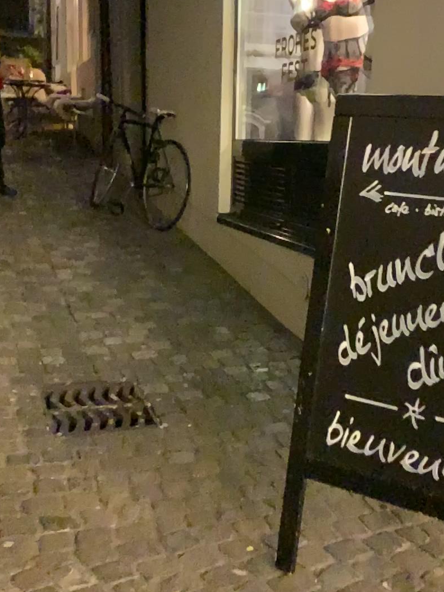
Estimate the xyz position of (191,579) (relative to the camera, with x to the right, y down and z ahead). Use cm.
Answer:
(-8, 72, 228)

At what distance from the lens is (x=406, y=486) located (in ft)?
6.95

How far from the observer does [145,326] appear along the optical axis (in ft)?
14.2

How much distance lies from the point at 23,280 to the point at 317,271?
3.02m

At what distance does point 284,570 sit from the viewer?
7.59 feet

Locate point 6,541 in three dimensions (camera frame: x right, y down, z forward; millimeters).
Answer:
(-569, 651, 2424)

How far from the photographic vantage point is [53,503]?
264cm

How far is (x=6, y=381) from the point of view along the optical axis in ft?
11.7

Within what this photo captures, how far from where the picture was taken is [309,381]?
2.26 meters

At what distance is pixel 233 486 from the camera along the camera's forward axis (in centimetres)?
278

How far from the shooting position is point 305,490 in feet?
8.83

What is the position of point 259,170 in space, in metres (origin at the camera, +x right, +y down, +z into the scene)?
(0.20, -0.67, 4.81)

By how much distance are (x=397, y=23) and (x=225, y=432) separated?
1.55 m

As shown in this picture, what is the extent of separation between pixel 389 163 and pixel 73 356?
2103 mm

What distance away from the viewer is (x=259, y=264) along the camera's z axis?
4566 millimetres
